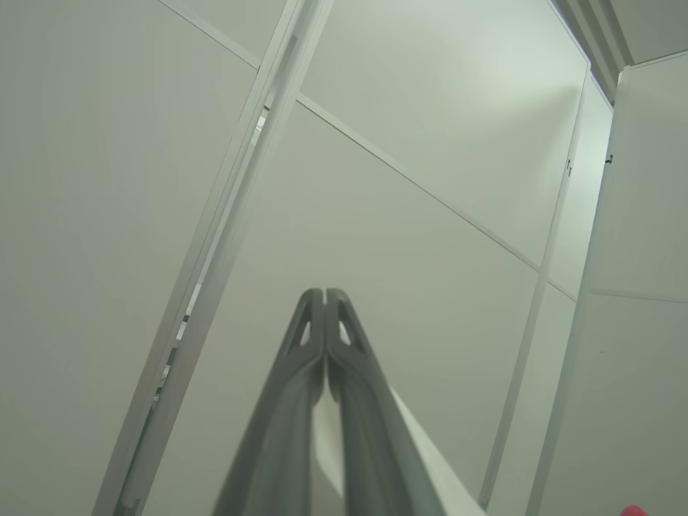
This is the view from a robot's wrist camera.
Which is more close to camera, the surface at column 40, row 56 or the surface at column 209, row 40? Use a full sentence.
Answer:
In the depth comparison of the surface at column 40, row 56 and the surface at column 209, row 40, the closer one is the surface at column 40, row 56.
I need to know: is the surface at column 77, row 274 nearer the camera than the surface at column 529, row 129 is? Return a boolean.
Answer:
true
Along the camera's viewing axis, how much farther is the surface at column 517, row 373 than the surface at column 9, row 478? Use a full sentence.
Answer:
Taking the surface at column 9, row 478 as the reference, the surface at column 517, row 373 is farther away by 26.8 in.
How far from the camera would you say the surface at column 317, row 93 is? Use a full sentence.
Answer:
The surface at column 317, row 93 lies at roughly 24.7 in from the camera.
Judging from the image, how far is the surface at column 209, row 40 from the surface at column 517, row 373? Use a full sentence.
Answer:
A string stretched from the surface at column 209, row 40 to the surface at column 517, row 373 would measure 45.6 in.
